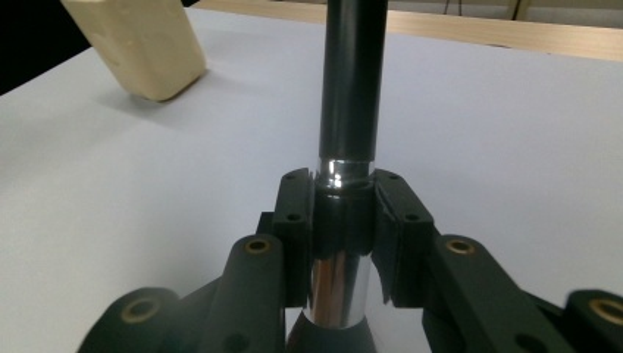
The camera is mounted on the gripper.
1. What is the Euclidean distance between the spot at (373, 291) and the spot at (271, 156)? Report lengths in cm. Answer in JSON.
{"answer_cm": 13.5}
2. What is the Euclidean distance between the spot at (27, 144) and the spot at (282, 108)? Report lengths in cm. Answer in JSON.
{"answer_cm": 27.9}
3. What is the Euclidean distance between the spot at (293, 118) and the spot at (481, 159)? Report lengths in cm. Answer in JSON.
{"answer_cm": 15.6}
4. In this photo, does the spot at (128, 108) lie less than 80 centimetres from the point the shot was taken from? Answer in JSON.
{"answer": true}
